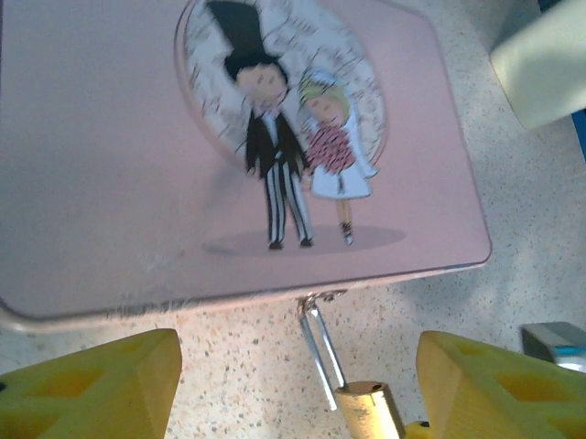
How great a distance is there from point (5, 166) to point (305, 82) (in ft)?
0.42

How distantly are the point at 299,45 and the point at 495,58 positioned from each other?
15.38 inches

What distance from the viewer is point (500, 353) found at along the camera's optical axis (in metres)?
0.07

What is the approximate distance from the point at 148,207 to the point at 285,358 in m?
0.14

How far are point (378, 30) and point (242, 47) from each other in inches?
3.94

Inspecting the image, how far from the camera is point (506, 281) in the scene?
36.1 cm

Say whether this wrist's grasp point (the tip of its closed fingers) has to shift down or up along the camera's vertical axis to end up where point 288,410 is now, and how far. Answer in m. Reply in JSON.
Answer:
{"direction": "down", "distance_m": 0.085}

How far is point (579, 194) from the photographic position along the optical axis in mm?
489

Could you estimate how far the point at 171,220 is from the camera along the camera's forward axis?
0.13 m

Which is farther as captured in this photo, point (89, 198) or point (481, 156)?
point (481, 156)

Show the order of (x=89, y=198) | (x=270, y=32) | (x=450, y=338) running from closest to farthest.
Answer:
(x=450, y=338) < (x=89, y=198) < (x=270, y=32)

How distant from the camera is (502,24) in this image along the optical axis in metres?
0.51

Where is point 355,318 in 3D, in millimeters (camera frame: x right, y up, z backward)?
(46, -73, -261)

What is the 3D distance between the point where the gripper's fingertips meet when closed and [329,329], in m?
0.16

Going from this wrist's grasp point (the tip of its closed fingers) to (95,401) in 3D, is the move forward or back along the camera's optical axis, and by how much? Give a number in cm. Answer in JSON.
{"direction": "back", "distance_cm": 3.5}

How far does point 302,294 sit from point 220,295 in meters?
0.04

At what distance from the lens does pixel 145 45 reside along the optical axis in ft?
0.47

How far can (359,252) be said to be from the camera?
0.17m

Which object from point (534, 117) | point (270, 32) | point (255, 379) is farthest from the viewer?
point (534, 117)

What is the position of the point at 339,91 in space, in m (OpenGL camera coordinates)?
(0.024, 0.067, -0.188)

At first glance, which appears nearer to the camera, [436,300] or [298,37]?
[298,37]

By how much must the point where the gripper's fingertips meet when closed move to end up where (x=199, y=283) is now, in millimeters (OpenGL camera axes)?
(-35, 11, -36)

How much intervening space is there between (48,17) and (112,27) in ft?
0.07

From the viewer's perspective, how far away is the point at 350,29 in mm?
205

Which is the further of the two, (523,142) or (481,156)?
(523,142)

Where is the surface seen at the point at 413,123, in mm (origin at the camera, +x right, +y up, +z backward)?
(72, 57, -212)

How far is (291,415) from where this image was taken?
0.22 meters
